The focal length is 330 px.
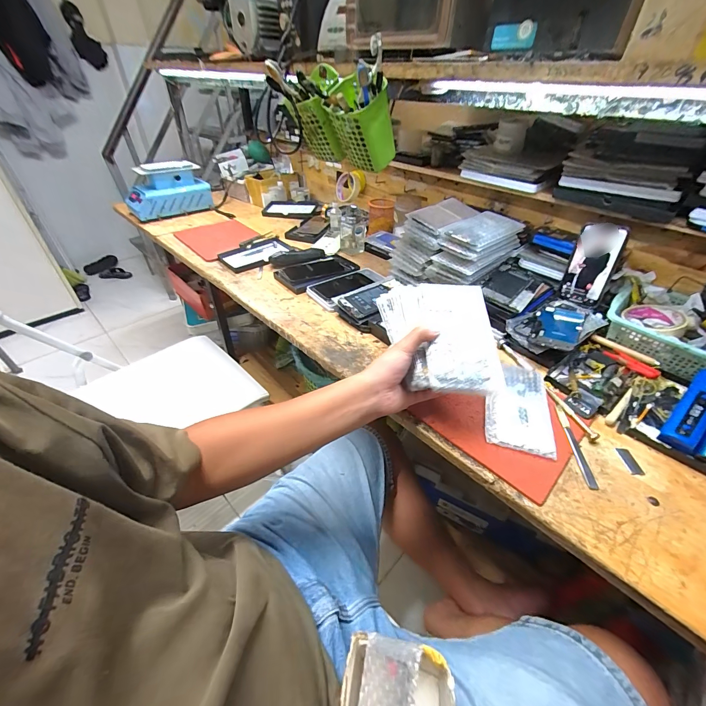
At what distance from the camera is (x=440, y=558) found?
2.372 feet

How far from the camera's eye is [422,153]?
82.4cm

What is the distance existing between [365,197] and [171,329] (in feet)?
3.901

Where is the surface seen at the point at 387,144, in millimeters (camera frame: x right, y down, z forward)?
(56, -341, 537)

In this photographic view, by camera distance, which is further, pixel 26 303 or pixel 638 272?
pixel 26 303

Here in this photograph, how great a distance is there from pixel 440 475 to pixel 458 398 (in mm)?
387

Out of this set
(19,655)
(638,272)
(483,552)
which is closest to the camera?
(19,655)

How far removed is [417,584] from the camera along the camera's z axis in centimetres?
89.2

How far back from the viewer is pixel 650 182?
20.49 inches

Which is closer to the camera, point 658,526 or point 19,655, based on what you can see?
point 19,655

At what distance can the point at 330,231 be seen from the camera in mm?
1002

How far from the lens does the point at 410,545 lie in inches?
27.34

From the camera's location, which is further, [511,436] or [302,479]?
[302,479]

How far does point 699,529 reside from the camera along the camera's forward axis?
0.362 m

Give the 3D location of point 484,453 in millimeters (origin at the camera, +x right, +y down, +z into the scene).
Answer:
(174, 133, 433)

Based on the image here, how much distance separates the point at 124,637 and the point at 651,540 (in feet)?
1.624

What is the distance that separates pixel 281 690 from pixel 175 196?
1184 mm

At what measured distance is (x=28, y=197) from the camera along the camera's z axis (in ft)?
5.312

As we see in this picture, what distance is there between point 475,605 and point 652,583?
460 millimetres

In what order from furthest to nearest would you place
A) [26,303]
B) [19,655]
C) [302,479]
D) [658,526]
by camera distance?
[26,303]
[302,479]
[658,526]
[19,655]

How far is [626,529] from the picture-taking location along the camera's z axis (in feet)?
1.185

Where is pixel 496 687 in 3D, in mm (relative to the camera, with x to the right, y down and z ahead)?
(157, 365, 358)

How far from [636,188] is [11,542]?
2.740 ft
